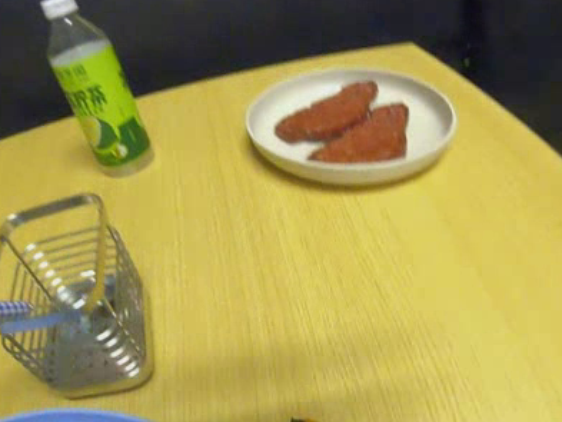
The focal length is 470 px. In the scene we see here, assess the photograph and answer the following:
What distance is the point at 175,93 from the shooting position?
2.050 feet

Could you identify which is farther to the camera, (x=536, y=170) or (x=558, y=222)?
(x=536, y=170)

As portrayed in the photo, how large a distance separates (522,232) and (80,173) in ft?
1.467

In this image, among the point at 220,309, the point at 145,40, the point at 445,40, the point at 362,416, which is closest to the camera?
the point at 362,416

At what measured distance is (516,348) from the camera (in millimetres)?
252

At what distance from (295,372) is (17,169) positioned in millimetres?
471

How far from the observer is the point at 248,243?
36.3 cm

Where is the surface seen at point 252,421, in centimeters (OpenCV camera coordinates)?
(-1.1, 13.5, 23.9)

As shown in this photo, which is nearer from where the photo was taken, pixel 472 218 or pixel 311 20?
pixel 472 218

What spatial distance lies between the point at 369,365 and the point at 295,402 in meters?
0.051

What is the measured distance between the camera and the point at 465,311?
0.925ft

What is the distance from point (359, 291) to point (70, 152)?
417mm

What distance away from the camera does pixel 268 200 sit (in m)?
0.403

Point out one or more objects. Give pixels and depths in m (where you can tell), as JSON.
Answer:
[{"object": "table", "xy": [462, 316], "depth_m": 0.279}, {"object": "basket", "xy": [76, 309]}]

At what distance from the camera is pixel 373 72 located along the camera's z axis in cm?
51.6

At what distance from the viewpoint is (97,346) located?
246mm

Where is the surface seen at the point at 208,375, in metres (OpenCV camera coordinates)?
(-0.042, 0.116, 0.269)

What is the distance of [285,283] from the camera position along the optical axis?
32.3 centimetres
